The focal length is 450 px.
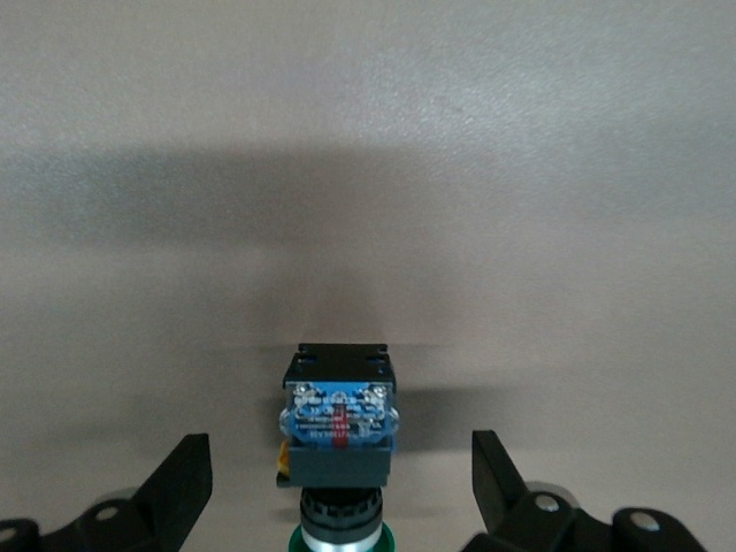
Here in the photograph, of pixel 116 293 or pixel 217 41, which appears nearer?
pixel 217 41

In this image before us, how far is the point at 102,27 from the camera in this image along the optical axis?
13.4cm

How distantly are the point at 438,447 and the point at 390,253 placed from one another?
0.080m

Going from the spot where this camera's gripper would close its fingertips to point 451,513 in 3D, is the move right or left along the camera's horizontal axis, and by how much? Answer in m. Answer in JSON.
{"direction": "right", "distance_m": 0.044}

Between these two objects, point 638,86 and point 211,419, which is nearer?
point 638,86

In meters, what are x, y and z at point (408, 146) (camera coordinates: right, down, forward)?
(0.012, -0.042, 0.143)

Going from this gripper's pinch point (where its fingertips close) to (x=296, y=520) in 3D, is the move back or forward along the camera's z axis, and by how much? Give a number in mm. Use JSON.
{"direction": "forward", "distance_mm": 19}

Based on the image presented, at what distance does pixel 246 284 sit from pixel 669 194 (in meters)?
0.146

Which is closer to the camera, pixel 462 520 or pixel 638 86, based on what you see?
pixel 638 86

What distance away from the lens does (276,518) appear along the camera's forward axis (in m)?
0.183

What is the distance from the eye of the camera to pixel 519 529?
0.094m

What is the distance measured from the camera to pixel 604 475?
177mm

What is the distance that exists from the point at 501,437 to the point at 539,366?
0.033 m

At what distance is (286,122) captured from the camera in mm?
141

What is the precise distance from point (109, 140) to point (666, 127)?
17.8cm

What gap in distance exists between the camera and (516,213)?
0.486ft

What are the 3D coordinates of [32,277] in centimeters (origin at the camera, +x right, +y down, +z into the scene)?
(-11.9, 0.0, 15.5)

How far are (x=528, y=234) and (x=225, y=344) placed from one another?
0.372 ft

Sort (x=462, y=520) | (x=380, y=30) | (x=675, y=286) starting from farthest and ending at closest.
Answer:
1. (x=462, y=520)
2. (x=675, y=286)
3. (x=380, y=30)

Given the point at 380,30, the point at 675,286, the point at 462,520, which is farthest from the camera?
the point at 462,520

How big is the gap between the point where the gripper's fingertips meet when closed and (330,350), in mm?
36

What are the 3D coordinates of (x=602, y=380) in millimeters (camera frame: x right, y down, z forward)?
(86, 38, 165)

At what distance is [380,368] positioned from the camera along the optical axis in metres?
0.142

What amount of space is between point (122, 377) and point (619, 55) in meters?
0.202

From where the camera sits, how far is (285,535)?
0.185 metres

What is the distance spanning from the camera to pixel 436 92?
0.453ft

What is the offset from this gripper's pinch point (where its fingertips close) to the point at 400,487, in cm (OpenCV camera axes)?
(2.3, 2.4, 1.5)
